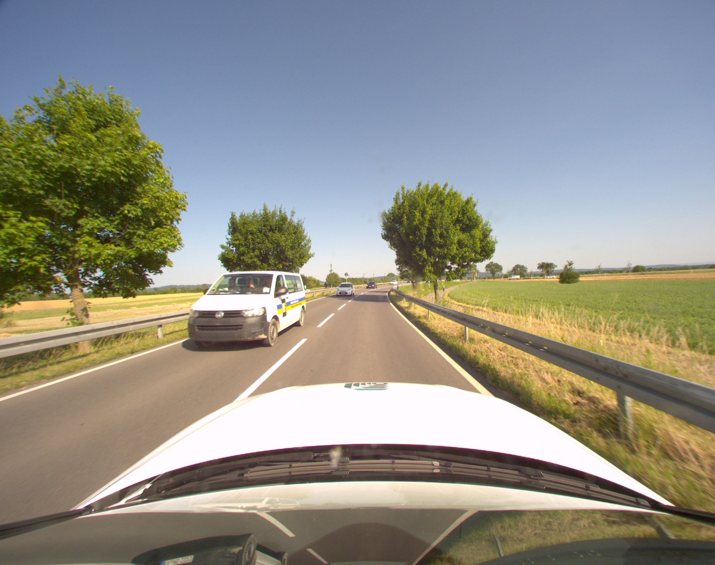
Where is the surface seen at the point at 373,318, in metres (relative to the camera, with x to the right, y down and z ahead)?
(0.48, 1.57, 11.39)

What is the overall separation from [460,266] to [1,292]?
22650 mm

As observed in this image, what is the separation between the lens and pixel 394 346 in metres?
6.29

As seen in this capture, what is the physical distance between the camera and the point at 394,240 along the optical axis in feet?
76.5

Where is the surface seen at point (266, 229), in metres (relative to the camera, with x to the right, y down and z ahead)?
(-7.57, -4.01, 21.09)

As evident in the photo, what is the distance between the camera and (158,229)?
26.8ft

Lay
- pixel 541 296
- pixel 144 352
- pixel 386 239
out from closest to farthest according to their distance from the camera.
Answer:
1. pixel 144 352
2. pixel 386 239
3. pixel 541 296

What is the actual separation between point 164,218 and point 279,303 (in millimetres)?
6269

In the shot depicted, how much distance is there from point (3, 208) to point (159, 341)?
4289 mm

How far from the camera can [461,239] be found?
18.5 meters

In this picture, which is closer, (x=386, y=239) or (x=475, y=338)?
(x=475, y=338)

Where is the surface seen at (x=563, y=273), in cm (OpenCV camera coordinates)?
(5422, -203, 7207)

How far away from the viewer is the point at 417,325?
30.7 feet

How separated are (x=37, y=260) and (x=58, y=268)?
1.05 meters

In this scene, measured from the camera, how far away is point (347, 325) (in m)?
9.44

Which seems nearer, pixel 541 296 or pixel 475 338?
pixel 475 338

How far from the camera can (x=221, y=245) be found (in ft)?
68.5

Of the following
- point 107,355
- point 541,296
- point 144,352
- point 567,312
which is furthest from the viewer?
point 541,296

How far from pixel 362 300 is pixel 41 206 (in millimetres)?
18466

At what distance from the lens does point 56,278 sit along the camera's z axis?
7.29 meters

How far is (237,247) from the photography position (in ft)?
69.9

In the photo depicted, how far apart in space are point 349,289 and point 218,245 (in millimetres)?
13595
